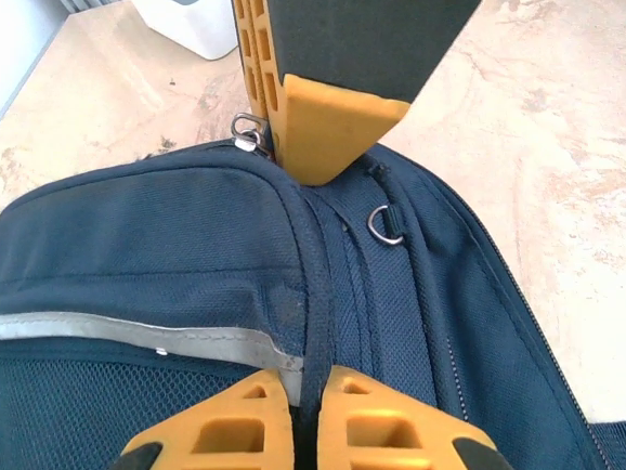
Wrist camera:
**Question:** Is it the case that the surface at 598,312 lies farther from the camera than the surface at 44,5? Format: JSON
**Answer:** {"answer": false}

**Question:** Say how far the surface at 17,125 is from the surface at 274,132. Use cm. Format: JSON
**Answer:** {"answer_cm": 51.5}

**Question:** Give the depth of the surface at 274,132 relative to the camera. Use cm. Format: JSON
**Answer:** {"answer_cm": 12.1}

